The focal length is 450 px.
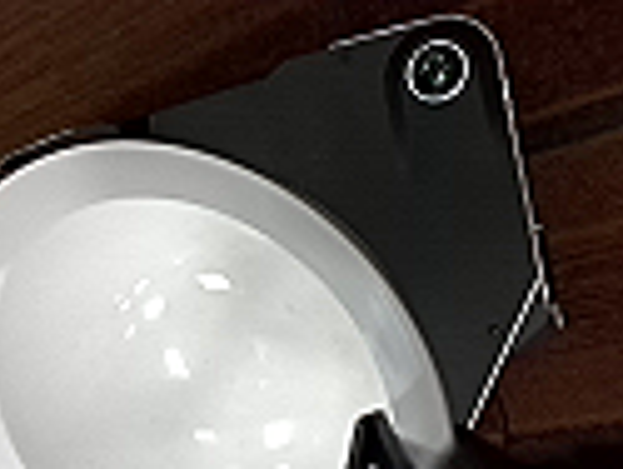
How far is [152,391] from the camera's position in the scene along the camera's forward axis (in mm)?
166

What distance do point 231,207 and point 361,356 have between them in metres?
0.063

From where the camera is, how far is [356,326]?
143 mm

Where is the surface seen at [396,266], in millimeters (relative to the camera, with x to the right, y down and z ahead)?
(77, 29, 405)

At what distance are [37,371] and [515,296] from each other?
1.113 feet

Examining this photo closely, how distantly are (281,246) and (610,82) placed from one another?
0.546m

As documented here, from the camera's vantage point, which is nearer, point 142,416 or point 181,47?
point 142,416

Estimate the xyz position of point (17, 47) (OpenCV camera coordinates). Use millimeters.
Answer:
(-506, -324, 808)

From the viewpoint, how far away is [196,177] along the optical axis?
0.143m

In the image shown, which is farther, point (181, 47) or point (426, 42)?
point (181, 47)

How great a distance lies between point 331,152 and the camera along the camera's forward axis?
0.420 metres

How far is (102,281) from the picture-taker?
0.164m

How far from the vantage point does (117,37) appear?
747 millimetres

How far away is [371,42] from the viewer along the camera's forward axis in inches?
15.74

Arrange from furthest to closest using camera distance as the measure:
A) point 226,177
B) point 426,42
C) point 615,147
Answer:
point 615,147 > point 426,42 > point 226,177

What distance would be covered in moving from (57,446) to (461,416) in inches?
12.48

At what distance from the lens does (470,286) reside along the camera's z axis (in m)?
0.385

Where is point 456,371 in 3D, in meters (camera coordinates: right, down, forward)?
(0.126, 0.120, 0.387)

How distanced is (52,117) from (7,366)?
2.632ft

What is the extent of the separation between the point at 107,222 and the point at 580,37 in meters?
0.551

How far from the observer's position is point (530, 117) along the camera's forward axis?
570 mm

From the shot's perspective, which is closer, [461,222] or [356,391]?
[356,391]

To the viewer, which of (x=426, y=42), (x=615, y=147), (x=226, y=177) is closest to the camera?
(x=226, y=177)
